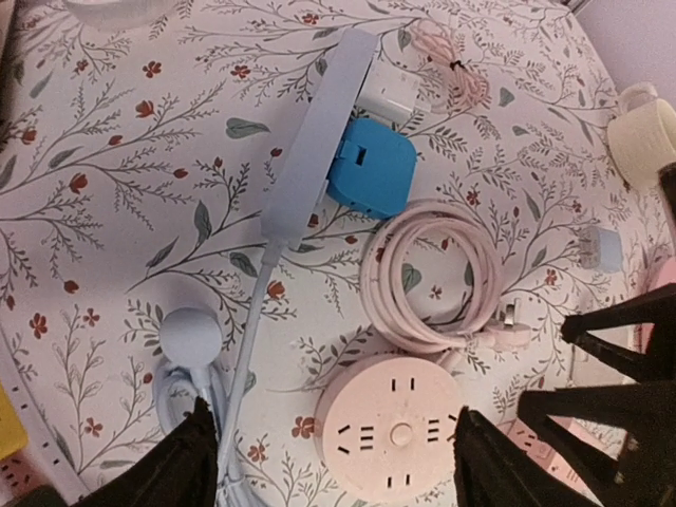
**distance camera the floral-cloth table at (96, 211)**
21.2 centimeters

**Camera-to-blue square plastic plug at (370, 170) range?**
24.1 centimeters

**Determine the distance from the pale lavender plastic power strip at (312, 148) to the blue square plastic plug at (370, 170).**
5.0 centimeters

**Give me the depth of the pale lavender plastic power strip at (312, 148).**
20.9 centimeters

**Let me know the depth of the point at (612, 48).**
40.8 centimeters

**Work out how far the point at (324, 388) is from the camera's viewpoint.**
22.5 centimeters

